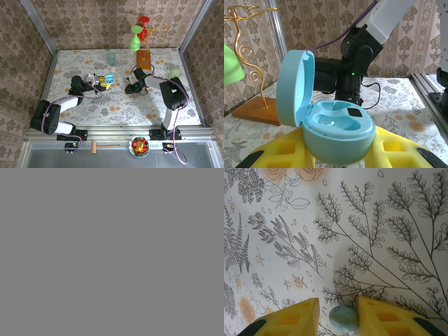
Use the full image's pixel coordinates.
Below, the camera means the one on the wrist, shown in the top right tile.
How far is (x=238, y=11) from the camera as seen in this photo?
55.7 cm

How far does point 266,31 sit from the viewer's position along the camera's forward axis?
714 millimetres

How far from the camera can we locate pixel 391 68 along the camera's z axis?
72.4 centimetres

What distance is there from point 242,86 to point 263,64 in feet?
0.527

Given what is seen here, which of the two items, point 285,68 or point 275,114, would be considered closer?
point 285,68

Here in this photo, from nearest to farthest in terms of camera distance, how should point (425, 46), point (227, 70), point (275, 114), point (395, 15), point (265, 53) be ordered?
point (395, 15)
point (227, 70)
point (275, 114)
point (425, 46)
point (265, 53)

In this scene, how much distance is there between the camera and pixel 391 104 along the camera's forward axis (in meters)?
0.484

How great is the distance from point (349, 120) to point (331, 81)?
201 mm

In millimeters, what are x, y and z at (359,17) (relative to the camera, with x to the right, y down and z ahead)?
(46, -140, 283)

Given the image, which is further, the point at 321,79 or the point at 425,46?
the point at 425,46

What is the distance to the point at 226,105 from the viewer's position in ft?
1.718

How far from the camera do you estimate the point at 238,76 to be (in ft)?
1.124

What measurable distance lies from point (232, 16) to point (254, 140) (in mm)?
358

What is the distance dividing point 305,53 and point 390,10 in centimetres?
23.6

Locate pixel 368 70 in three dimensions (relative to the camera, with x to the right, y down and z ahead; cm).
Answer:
(17.5, -7.8, 75.6)

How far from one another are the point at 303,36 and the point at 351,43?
57.8 centimetres

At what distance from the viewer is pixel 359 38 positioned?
0.821ft

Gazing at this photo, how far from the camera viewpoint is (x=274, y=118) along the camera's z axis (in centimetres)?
44.0

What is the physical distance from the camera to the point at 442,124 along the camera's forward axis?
1.259ft

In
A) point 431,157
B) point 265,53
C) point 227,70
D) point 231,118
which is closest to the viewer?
point 431,157

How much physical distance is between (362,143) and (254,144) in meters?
0.415

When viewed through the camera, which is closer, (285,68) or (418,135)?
(285,68)

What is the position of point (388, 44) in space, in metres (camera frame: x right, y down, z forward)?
(0.258, -0.197, 0.675)
